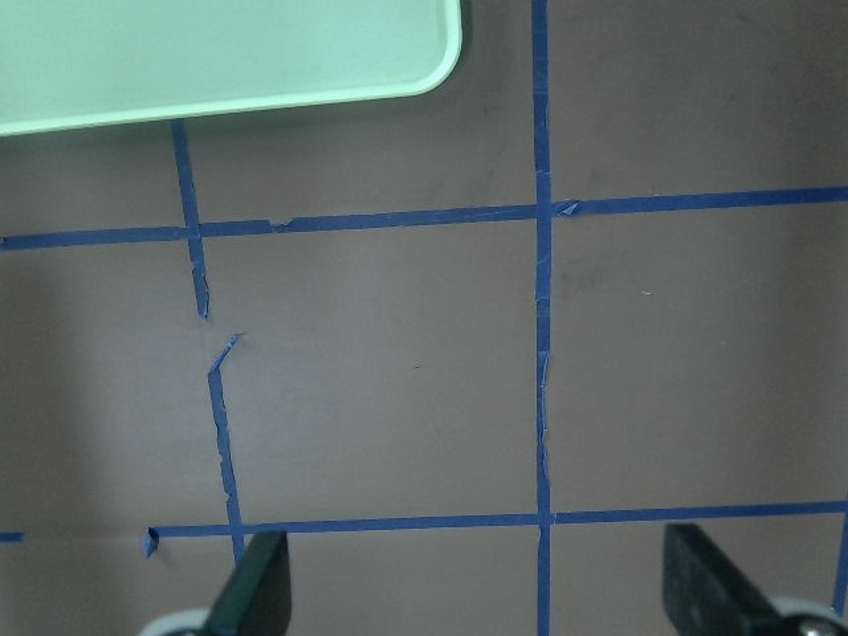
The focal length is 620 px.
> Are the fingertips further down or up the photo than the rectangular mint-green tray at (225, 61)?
Down.
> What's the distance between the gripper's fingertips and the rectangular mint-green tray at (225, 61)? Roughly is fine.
35 cm.
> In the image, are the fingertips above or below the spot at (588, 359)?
Below.
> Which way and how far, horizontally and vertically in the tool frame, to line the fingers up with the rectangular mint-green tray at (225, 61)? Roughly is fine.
14 cm to the left, then 20 cm up.
